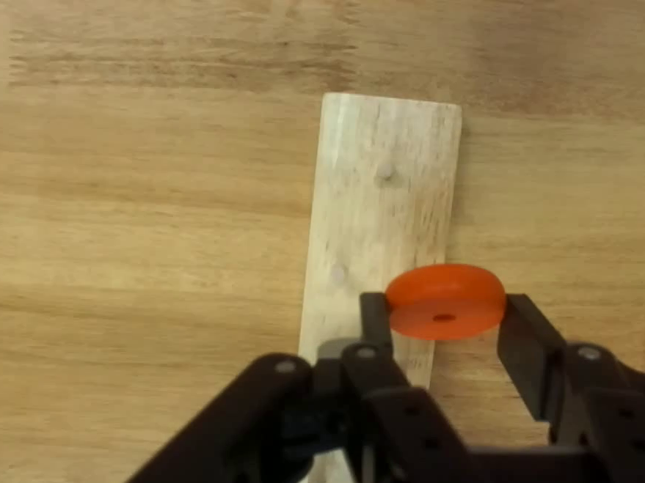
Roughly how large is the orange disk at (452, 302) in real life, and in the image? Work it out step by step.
Real size ≈ 3.6 cm
Edge pixels: (386, 302), (506, 302)
Size in pixels = 506 - 386 = 120 px
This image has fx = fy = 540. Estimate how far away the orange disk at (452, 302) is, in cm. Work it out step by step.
Depth = focal length · real size / size in pixels = 540 · 3.6 / 120 = 16.2 cm
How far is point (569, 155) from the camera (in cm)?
21.7
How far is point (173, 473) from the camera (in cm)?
8.7
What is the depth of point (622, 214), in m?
0.220
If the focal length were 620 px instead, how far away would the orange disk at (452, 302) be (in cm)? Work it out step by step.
Depth = focal length · real size / size in pixels = 620 · 3.6 / 120 = 18.6 cm
